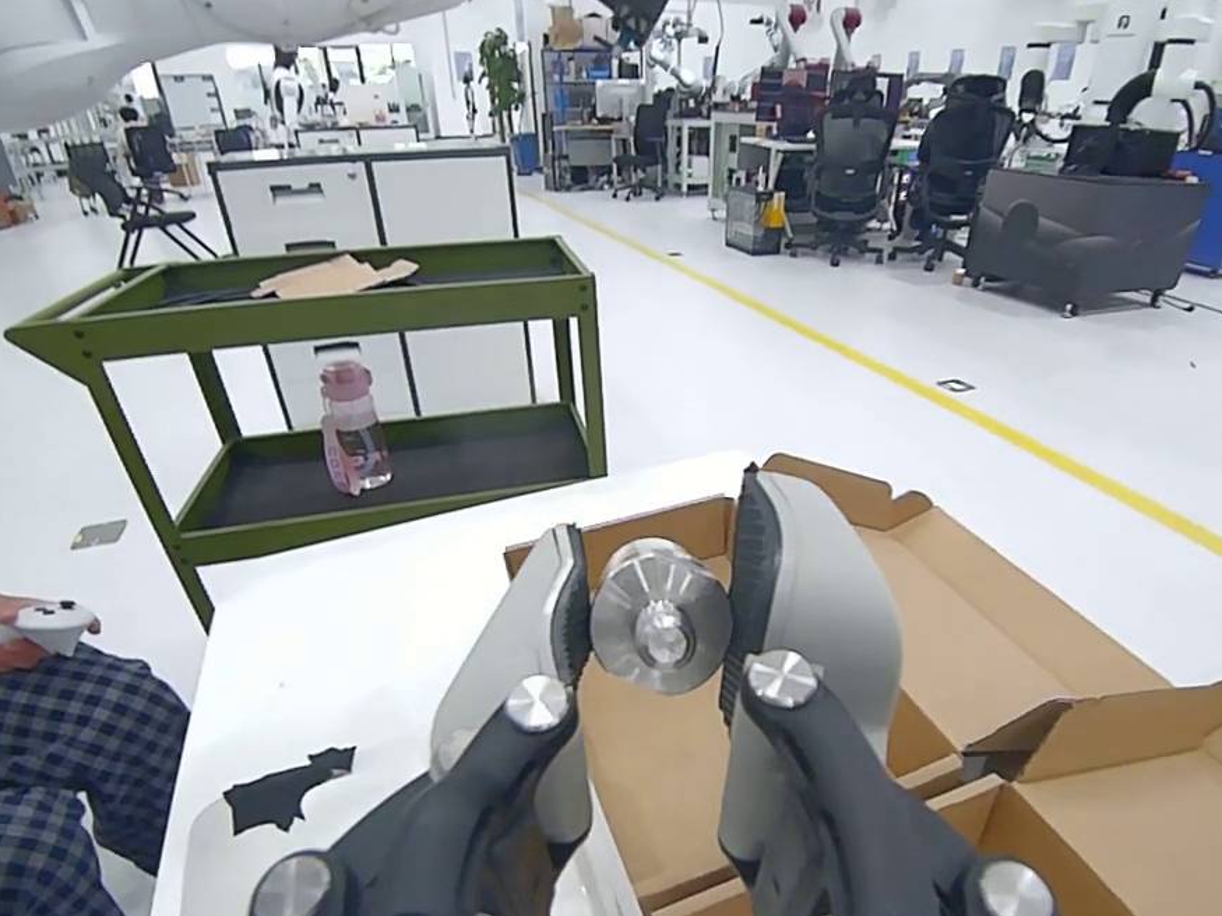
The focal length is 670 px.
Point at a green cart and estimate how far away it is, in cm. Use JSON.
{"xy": [263, 496], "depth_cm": 113.4}
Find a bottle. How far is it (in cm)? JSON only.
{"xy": [355, 450], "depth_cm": 113.9}
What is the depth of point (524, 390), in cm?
224.0
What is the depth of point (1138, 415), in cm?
224.4
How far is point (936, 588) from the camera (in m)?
0.61
